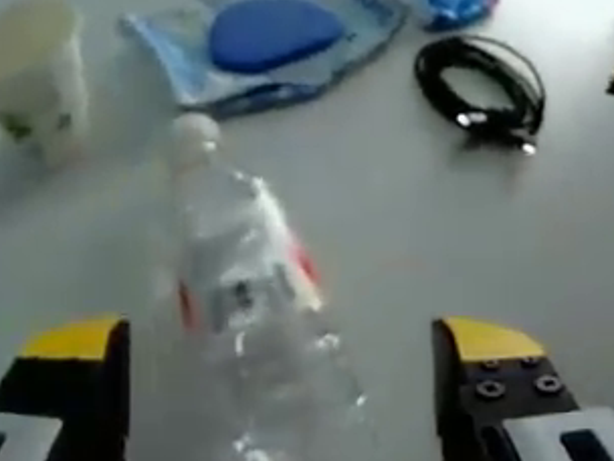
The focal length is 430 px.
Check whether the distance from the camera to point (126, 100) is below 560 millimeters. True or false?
true
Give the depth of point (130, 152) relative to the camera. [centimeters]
I'd estimate 23.3 centimeters.
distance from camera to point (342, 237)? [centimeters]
It's about 22.6 centimeters away.
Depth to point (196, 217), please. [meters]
About 0.165 meters from the camera.
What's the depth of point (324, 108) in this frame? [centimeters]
Roughly 27.3 centimeters from the viewpoint.
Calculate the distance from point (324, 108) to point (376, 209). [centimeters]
The distance is about 8.1 centimeters.
